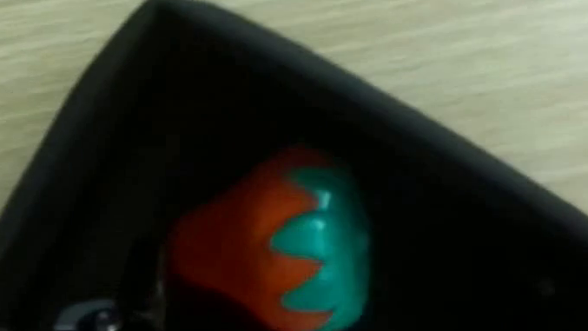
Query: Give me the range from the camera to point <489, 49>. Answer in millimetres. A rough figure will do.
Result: Point <489, 49> sits 184mm from the camera.
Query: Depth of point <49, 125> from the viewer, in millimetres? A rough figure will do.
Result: As far as I can tell, point <49, 125> is 177mm from the camera.
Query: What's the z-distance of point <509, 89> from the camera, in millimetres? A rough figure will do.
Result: The depth of point <509, 89> is 187mm.
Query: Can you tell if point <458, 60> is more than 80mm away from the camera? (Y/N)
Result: Y
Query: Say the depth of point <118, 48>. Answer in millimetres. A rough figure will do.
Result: Looking through the camera, point <118, 48> is about 169mm away.
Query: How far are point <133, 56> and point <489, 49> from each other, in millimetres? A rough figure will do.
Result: The vector from point <133, 56> to point <489, 49> has a length of 97mm.
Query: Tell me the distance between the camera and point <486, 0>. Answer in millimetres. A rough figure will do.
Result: Relative to the camera, point <486, 0> sits at a depth of 181mm.
